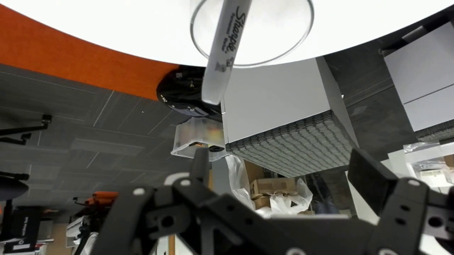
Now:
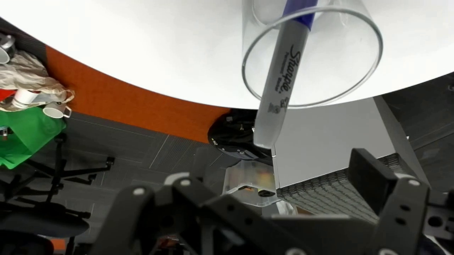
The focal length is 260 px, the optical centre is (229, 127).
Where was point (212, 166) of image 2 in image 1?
[162, 123]
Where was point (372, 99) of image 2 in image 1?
[315, 59]
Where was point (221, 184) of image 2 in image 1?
[172, 141]
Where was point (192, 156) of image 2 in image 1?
[140, 113]
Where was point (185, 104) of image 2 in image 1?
[130, 58]
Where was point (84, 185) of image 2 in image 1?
[17, 146]
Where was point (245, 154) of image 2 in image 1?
[195, 111]
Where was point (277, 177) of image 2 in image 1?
[226, 133]
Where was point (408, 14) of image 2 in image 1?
out of view
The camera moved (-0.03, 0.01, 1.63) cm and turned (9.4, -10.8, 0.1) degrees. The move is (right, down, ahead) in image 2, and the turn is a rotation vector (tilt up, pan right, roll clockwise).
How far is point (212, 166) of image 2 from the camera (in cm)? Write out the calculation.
Match in image 1: (162, 123)
Lens distortion: small
Without the rotation = (162, 123) rotated by (-9.4, 10.8, -0.1) degrees = (212, 166)
Disparity in x = 212 - 212 = 0 px, too small to triangulate
Depth ~ 219.7 cm
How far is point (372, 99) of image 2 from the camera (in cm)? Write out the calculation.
Match in image 1: (315, 59)
Lens distortion: small
Without the rotation = (315, 59) rotated by (-9.4, 10.8, -0.1) degrees = (370, 99)
Disparity in x = 370 - 372 = -2 px, too small to triangulate
Depth ~ 101.7 cm
